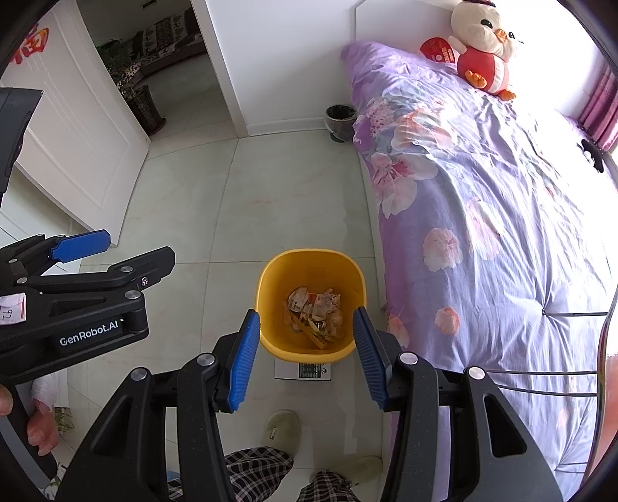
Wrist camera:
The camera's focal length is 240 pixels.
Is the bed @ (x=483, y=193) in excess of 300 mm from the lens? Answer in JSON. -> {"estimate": true}
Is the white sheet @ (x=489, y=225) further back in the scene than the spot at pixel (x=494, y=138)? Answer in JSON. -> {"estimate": false}
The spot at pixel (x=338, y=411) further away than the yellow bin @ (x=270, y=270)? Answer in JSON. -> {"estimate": true}
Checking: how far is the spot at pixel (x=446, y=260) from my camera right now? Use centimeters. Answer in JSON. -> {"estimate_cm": 34.0}
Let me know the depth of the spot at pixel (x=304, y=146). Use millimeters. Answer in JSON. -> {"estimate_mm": 1157}
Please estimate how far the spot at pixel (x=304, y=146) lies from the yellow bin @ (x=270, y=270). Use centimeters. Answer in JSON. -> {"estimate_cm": 89.7}
